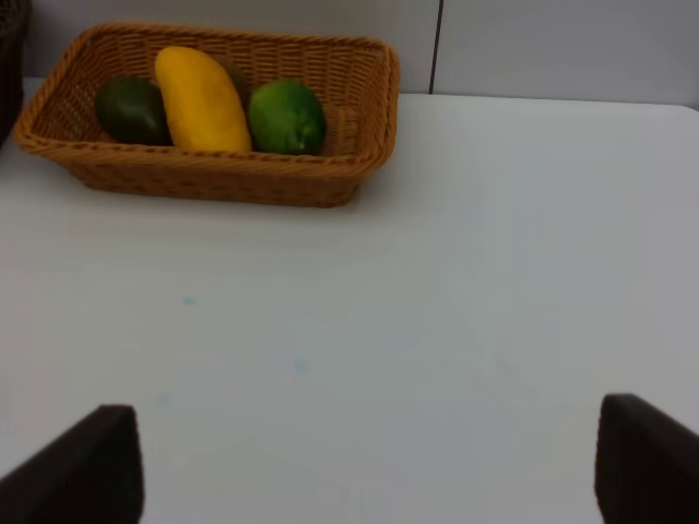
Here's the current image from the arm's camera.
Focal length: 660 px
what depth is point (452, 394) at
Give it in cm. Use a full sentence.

Point (452, 394) is at a depth of 42.2 centimeters.

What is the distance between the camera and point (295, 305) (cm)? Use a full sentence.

Looking through the camera, point (295, 305) is about 47.2 centimeters away.

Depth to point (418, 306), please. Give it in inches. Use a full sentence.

Relative to the camera, point (418, 306) sits at a depth of 18.6 inches.

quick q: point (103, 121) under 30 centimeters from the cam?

No

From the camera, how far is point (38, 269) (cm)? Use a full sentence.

Point (38, 269) is at a depth of 49.3 centimeters.

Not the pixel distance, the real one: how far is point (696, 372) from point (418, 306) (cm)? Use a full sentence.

A string stretched from point (696, 372) to point (418, 306) would measure 18.6 centimeters.

